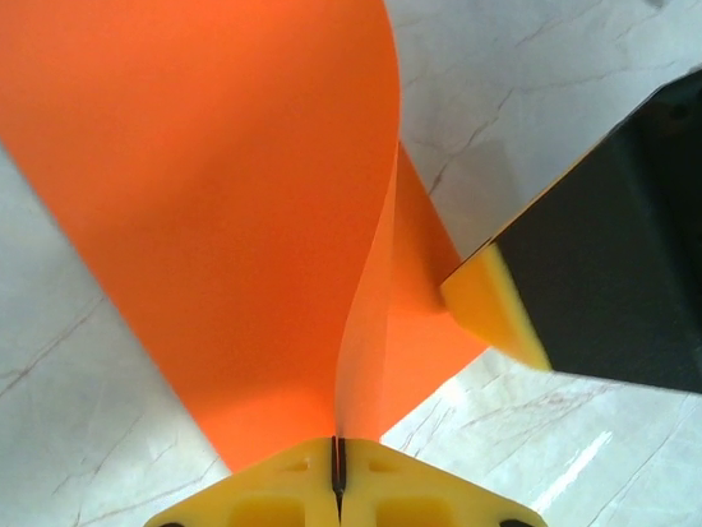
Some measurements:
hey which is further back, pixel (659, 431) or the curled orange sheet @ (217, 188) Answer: It's pixel (659, 431).
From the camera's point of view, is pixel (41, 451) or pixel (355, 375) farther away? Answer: Pixel (355, 375) lies farther out.
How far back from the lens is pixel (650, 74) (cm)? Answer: The depth is 20.6 cm.
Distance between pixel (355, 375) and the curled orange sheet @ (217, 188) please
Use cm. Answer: Around 6.6 cm, point to point.
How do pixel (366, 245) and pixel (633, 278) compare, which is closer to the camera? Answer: Pixel (633, 278), I think.
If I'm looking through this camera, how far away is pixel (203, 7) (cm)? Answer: Around 13.2 cm.
